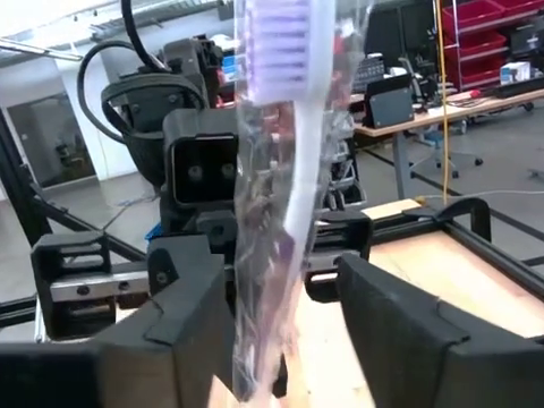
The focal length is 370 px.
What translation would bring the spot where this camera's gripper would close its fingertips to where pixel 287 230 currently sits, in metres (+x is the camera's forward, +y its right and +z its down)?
(-0.015, 0.002, -0.013)

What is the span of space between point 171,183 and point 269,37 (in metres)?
0.134

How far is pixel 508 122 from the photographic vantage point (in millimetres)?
4773

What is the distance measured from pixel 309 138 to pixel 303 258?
3.2 centimetres

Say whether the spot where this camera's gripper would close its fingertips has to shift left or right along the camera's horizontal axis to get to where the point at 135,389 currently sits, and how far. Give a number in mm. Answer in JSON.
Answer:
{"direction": "left", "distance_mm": 18}

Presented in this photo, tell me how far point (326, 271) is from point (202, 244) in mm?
83

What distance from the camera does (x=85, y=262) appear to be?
0.189m

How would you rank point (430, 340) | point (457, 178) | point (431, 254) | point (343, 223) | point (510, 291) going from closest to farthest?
point (430, 340), point (343, 223), point (510, 291), point (431, 254), point (457, 178)

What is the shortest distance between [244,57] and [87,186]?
5555mm

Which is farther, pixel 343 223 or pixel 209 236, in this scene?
pixel 343 223

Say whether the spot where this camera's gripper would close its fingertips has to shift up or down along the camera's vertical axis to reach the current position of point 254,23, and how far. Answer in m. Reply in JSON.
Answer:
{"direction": "up", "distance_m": 0.059}

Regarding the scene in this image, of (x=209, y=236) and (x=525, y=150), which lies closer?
(x=209, y=236)

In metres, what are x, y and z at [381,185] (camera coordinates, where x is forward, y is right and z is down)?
(3.449, 0.991, -0.171)

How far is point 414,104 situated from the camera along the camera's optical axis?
2.303 metres

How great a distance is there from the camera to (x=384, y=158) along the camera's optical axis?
4.351 metres

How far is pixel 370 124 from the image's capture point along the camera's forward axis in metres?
2.270

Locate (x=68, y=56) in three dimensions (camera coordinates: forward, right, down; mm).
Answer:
(4591, -2649, -1929)

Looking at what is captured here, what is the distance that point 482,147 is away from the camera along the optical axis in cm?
407.8

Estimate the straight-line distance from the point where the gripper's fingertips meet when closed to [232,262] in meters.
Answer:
0.093

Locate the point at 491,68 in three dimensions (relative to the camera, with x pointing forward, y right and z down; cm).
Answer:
(467.9, 265.8, -165.0)

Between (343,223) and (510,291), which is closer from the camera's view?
(343,223)

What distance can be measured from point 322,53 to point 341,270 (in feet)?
0.186

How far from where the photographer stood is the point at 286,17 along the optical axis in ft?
0.261

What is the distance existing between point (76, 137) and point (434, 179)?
174.43 inches

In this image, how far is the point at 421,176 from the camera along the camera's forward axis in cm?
355.9

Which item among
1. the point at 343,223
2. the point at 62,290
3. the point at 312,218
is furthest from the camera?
the point at 343,223

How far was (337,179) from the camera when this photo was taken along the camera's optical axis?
2.346 m
